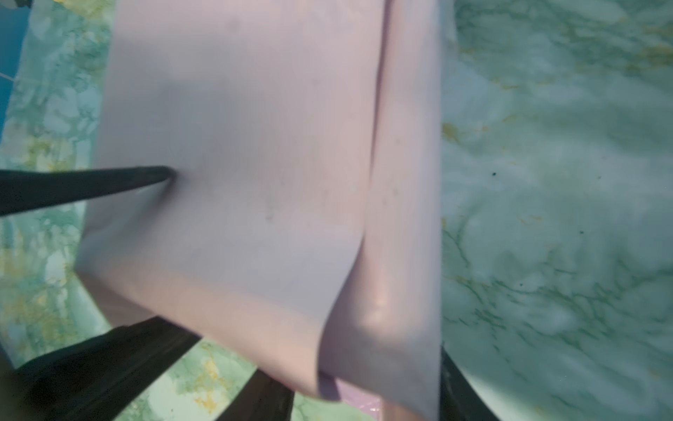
### Left or right of the claw is the creased pale-pink paper sheet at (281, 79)?
left

### How far must I push the gripper forward so the fingertips line up with the creased pale-pink paper sheet?
1.3 centimetres

### To line the tool tip up with the creased pale-pink paper sheet, do you move up or down in the image?
up

